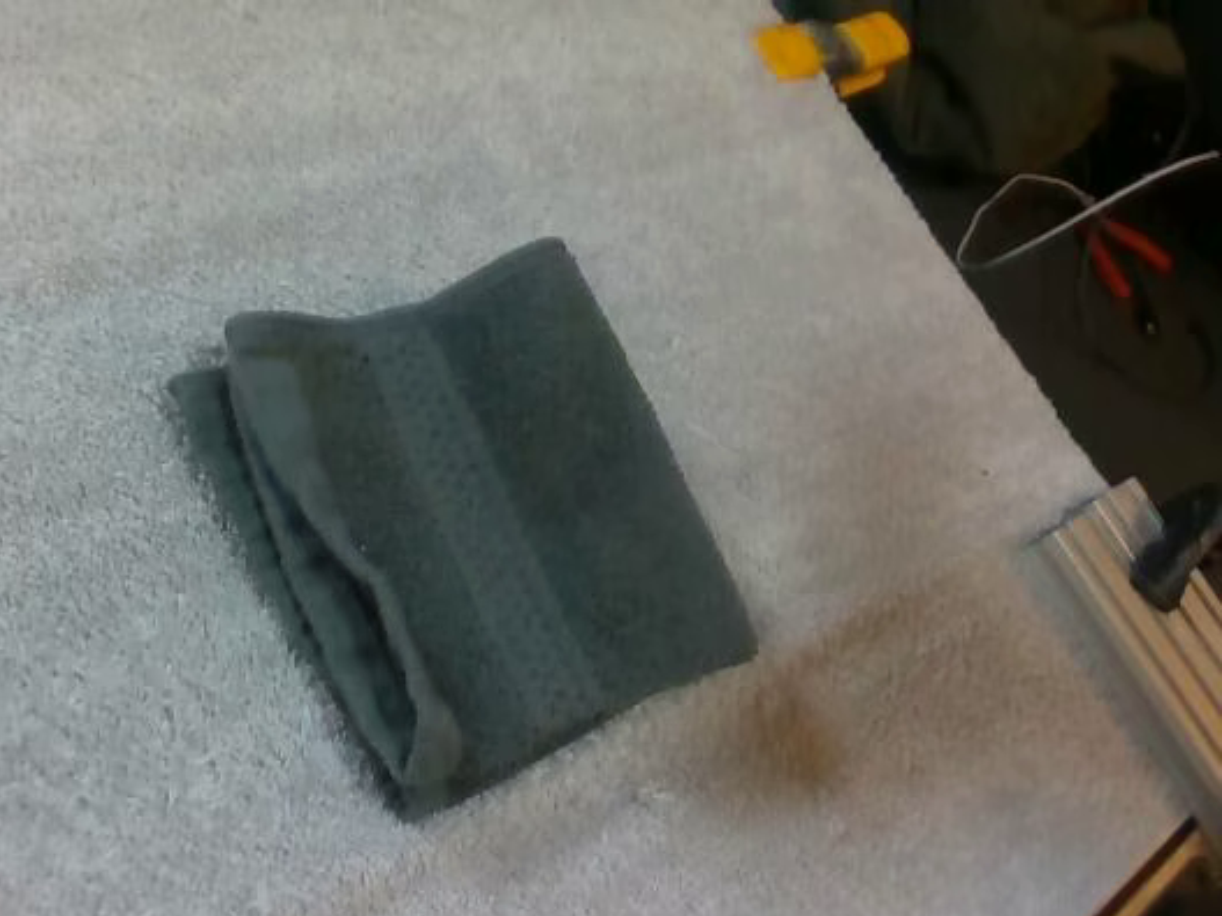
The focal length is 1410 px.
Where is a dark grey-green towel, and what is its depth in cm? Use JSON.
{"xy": [451, 474], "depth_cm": 46.2}
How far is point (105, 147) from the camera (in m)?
0.448
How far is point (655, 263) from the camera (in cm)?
56.7
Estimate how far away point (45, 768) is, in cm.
36.2
